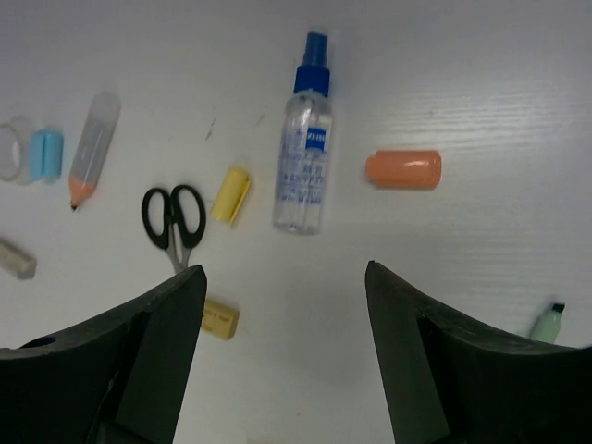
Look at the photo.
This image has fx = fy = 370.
Input: Looking at the orange-tipped marker at 104,111, how wide is it? Give it in inches.
Output: Roughly 0.9 in
Input: Quick one: depth of the orange-tipped marker at 104,111? Give it in inches.
Output: Roughly 11.8 in
Input: The length of the orange-tipped marker at 104,111 is what? Give it in inches.
Output: Roughly 4.2 in
